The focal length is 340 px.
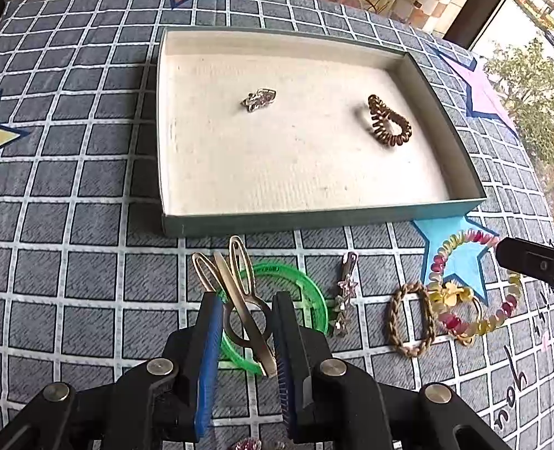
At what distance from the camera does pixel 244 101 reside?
293 millimetres

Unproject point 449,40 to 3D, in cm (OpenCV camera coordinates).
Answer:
(70.0, -71.9, 108.6)

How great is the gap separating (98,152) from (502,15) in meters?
1.395

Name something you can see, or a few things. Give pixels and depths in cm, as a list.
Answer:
- checked tablecloth [34,223]: 20.9 cm

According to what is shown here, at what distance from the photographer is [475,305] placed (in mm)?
269

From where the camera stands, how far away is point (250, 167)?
10.65 inches

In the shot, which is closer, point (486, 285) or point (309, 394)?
point (309, 394)

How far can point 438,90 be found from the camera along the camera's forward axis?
403mm

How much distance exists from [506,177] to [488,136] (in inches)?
2.59

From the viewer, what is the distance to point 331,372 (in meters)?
0.076

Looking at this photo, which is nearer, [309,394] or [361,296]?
[309,394]

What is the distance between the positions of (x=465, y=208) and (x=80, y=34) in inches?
17.84

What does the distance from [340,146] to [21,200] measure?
27.8 cm

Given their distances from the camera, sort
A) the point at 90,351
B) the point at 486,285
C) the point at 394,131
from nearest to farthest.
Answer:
the point at 90,351 < the point at 486,285 < the point at 394,131

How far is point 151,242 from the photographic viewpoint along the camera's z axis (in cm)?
22.8

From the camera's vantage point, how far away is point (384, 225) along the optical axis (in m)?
0.284

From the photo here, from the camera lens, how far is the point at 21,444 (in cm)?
4.2

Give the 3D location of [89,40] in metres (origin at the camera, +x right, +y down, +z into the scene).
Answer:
(-0.207, -0.208, 0.300)
